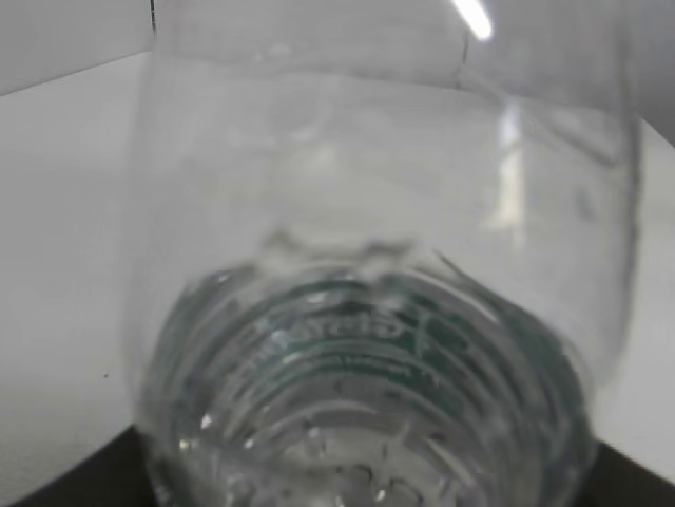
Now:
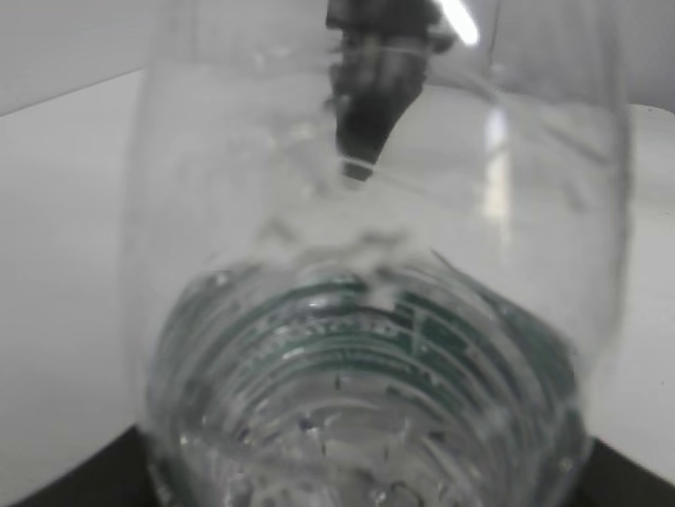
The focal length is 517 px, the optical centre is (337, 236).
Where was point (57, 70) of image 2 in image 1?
[25, 60]
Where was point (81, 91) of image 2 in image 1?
[50, 82]
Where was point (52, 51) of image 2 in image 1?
[20, 40]
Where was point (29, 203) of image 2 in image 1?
out of view
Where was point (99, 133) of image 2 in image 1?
[68, 125]
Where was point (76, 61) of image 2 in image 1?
[45, 52]
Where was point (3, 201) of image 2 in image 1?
out of view
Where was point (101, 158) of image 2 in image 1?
[70, 151]
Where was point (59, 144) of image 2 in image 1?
[26, 135]
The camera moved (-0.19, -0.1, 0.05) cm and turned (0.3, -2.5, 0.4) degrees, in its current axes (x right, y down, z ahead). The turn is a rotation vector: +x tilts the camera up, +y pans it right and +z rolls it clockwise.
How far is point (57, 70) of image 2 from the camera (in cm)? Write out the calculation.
Same point in image 1: (25, 60)
Lens distortion: small
With the camera's turn undone = (25, 60) rotated by (-0.3, 2.5, -0.4) degrees = (54, 69)
Disparity in x = 54 - 57 = -3 px, too small to triangulate
Depth by eye ≈ 48.1 cm
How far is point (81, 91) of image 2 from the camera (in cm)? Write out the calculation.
Same point in image 1: (50, 82)
Lens distortion: small
With the camera's turn undone = (50, 82) rotated by (-0.3, 2.5, -0.4) degrees = (78, 90)
Disparity in x = 78 - 81 = -3 px, too small to triangulate
Depth by eye ≈ 50.3 cm
